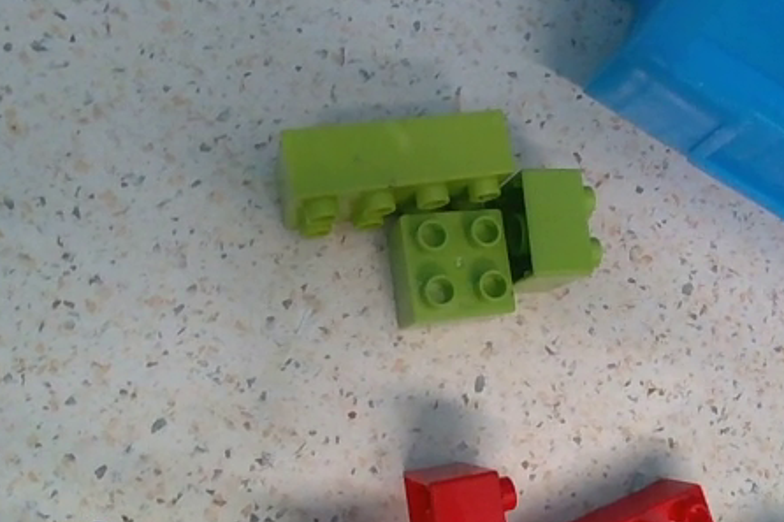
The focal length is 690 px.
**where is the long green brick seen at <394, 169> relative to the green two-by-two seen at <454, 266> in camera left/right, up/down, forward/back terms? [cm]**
1.6 cm left / 2.5 cm up / 1.4 cm back

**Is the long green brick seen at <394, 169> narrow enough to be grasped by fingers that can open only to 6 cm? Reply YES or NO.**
YES

